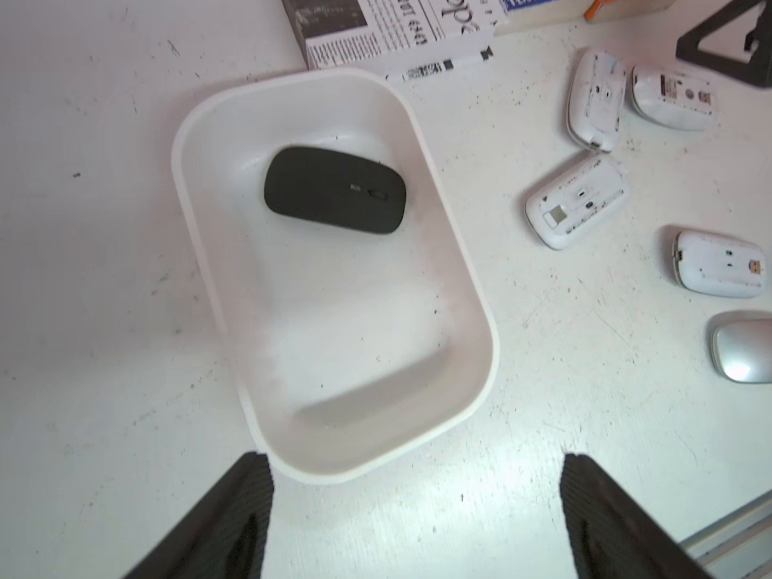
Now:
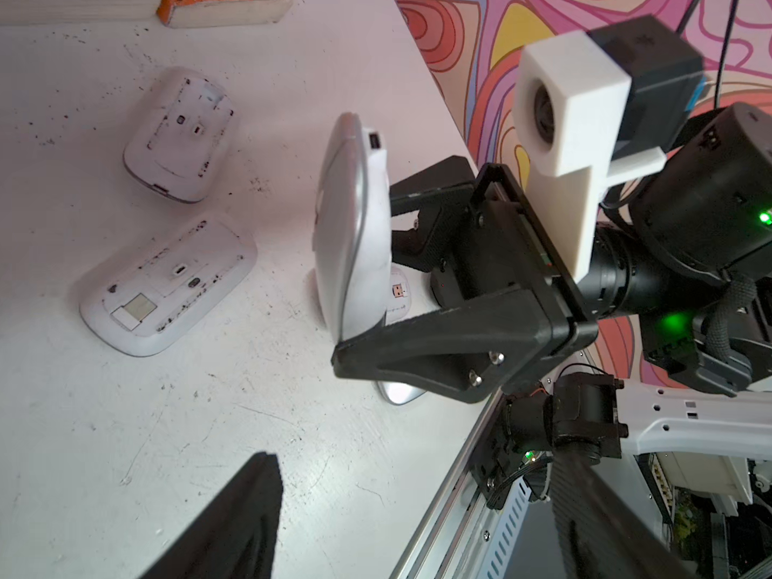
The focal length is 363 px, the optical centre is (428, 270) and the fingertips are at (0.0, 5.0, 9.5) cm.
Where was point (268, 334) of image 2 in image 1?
[621, 266]
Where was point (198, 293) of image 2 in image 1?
[592, 213]
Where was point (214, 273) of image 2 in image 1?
[603, 200]
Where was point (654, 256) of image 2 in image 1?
out of view
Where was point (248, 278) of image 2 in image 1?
[616, 216]
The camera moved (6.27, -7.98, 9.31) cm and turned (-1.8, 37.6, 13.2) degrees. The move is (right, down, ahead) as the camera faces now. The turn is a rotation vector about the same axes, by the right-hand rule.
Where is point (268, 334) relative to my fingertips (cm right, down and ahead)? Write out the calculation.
In image 1: (621, 266)
Lens distortion: small
Corrected for the turn = (621, 266) rotated by (1.8, -37.6, -13.2) degrees = (362, 242)
Parallax in x = 362 − 268 = 94 px
Pixels from centre = 362 − 428 = -66 px
Depth = (focal length × move right − pixels from centre × move ahead) / parallax = (363 × 6.27 − (-66) × 9.31) / 94 = (2276.01 − (-614.46)) / 94 = 2890.47 / 94 = 30.7 cm
Right of the camera ≈ -13.6 cm
Down from the camera ≈ 5.1 cm
Offset = (right, down, depth) − fingertips = (-13.6, 5.1, 30.7) − (0.0, 5.0, 9.5) = (-13.6, 0.1, 21.2) cm
Would closing now pinch that exact spot? no
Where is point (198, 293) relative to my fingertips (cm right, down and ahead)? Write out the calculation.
In image 1: (592, 213)
Lens distortion: small
Corrected for the turn = (592, 213) rotated by (1.8, -37.6, -13.2) degrees = (327, 197)
Parallax in x = 327 − 198 = 129 px
Pixels from centre = 327 − 428 = -101 px
Depth = (focal length × move right − pixels from centre × move ahead) / parallax = (363 × 6.27 − (-101) × 9.31) / 129 = (2276.01 − (-940.31)) / 129 = 3216.32 / 129 = 24.9 cm
Right of the camera = (x − centre x) × depth / focal length = (198 − 428) × 24.9 / 363 = -15.8 cm
Down from the camera = (y − centre y) × depth / focal length = (293 − 270) × 24.9 / 363 = 1.6 cm
Offset = (right, down, depth) − fingertips = (-15.8, 1.6, 24.9) − (0.0, 5.0, 9.5) = (-15.8, -3.4, 15.4) cm
Would closing now pinch that exact spot? no
